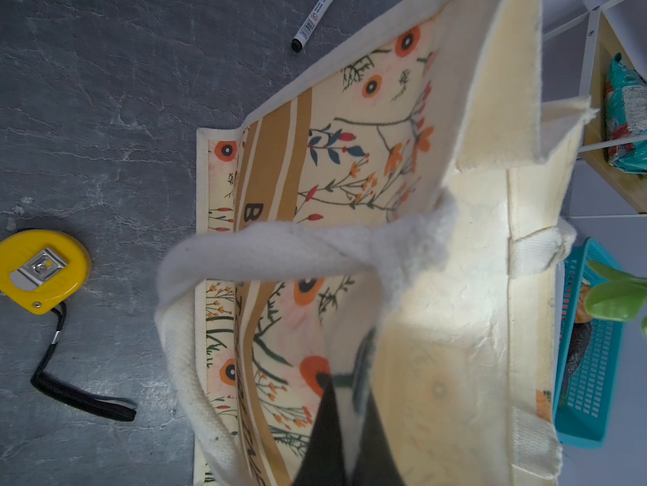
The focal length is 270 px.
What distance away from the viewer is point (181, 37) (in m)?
0.290

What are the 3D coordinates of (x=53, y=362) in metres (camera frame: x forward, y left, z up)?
(0.257, 0.237, -0.098)

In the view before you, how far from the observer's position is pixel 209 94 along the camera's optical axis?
0.992 feet

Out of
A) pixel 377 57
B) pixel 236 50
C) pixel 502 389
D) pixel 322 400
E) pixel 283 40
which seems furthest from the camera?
pixel 283 40

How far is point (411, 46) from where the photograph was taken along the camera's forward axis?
106 mm

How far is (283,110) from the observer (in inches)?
7.40

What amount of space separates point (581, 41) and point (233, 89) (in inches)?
20.63

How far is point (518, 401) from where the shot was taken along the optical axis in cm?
19.2

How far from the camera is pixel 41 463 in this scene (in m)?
0.256

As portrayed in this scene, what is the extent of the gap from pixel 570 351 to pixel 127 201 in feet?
2.828

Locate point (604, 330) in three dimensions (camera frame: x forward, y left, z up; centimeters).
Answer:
(59.0, -65.1, -19.0)

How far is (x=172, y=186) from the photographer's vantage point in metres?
0.290

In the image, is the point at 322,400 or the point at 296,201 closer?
the point at 322,400

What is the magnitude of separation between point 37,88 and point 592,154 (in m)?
0.638

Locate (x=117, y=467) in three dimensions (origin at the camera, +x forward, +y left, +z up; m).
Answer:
(0.278, 0.198, -0.202)

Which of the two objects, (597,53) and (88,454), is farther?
(597,53)

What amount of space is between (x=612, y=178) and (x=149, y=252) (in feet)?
2.109

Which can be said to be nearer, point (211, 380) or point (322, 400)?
point (322, 400)

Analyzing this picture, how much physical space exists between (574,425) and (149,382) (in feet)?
2.674

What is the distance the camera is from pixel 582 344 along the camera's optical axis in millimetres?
588

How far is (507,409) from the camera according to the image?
0.628ft

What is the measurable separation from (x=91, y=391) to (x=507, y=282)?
14.56 inches

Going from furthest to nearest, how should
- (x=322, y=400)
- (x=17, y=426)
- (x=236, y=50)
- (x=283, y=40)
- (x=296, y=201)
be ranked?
(x=283, y=40) → (x=236, y=50) → (x=17, y=426) → (x=296, y=201) → (x=322, y=400)
